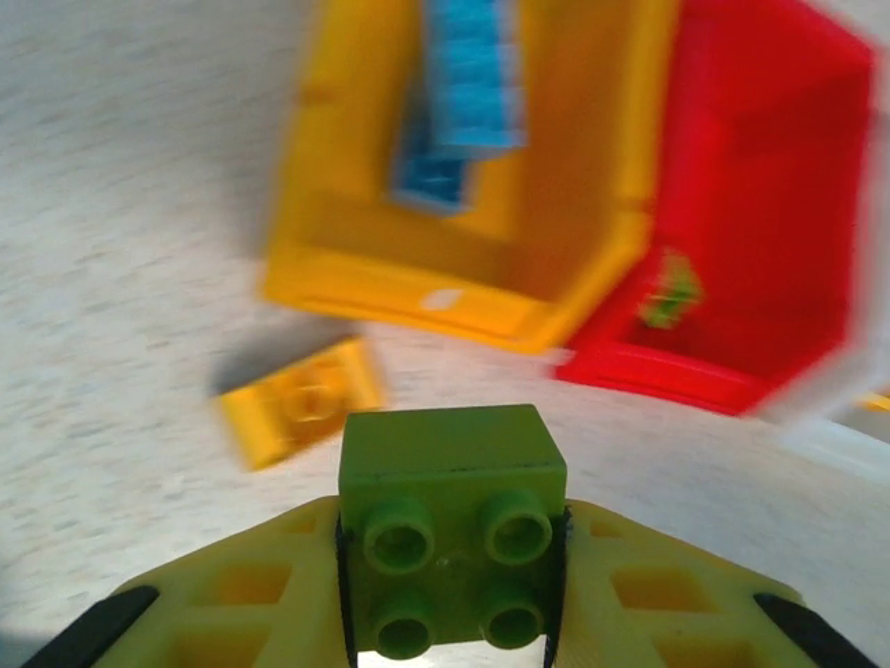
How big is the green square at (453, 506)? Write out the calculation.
Actual size ≈ 3.5 cm
Edge pixels: (449, 410), (460, 640)
Apparent size = sqrt((460 - 449)^2 + (640 - 410)^2) = 230 px
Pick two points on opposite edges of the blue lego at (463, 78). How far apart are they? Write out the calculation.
Actual size ≈ 3.4 cm
Edge pixels: (427, 81), (515, 75)
Apparent size = sqrt((515 - 427)^2 + (81 - 75)^2) = 88 px
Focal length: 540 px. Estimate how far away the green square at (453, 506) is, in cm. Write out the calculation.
Distance from the camera = focal length * actual size / apparent size = 540 * 3.5 / 230 = 8.2 cm
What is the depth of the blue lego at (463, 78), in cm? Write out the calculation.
Distance from the camera = focal length * actual size / apparent size = 540 * 3.4 / 88 = 20.9 cm
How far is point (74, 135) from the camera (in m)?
0.19
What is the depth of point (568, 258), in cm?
20.6
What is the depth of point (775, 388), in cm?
25.4
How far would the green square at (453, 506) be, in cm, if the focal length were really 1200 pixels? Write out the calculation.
Distance from the camera = focal length * actual size / apparent size = 1200 * 3.5 / 230 = 18.3 cm
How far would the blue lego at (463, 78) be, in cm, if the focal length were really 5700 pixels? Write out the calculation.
Distance from the camera = focal length * actual size / apparent size = 5700 * 3.4 / 88 = 220.2 cm
